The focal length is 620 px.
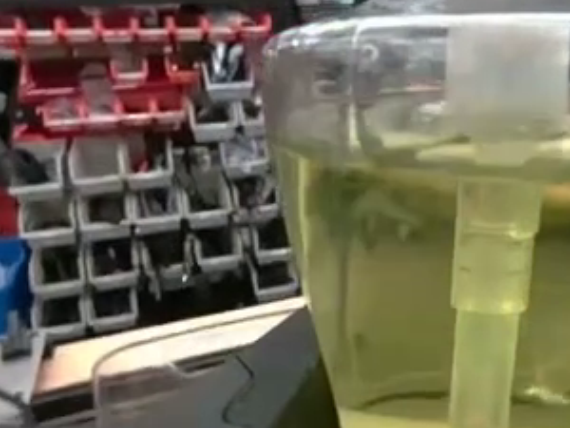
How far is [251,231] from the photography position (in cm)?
224.7

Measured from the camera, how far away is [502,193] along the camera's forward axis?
57 millimetres

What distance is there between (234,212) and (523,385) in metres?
2.145

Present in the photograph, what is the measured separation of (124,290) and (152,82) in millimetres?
714

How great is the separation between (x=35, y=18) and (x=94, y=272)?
0.827 meters

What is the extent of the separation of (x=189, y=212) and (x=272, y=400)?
2123 millimetres

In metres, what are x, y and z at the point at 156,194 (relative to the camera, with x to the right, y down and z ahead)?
(-0.410, -0.065, 2.168)

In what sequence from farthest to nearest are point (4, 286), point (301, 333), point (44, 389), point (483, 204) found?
point (4, 286) → point (44, 389) → point (301, 333) → point (483, 204)

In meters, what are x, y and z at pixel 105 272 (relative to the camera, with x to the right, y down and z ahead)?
(-0.586, 0.197, 2.237)

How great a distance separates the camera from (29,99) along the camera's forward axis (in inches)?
82.40

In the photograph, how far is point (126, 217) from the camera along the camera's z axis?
2175mm

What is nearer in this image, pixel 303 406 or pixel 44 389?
pixel 303 406

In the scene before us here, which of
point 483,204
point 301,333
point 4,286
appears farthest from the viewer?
point 4,286

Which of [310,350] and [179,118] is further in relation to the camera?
[179,118]

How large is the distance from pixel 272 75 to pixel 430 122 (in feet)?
0.065

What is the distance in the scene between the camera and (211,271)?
2.252 m

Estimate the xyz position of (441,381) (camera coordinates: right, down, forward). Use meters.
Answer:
(0.018, 0.019, 0.067)

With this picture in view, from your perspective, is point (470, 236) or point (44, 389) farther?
point (44, 389)

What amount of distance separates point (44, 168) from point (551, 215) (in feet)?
7.349

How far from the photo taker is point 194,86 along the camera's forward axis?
2074 mm

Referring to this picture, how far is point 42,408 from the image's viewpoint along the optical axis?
0.569 metres

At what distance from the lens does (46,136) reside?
83.30 inches

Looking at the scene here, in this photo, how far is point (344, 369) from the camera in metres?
0.073
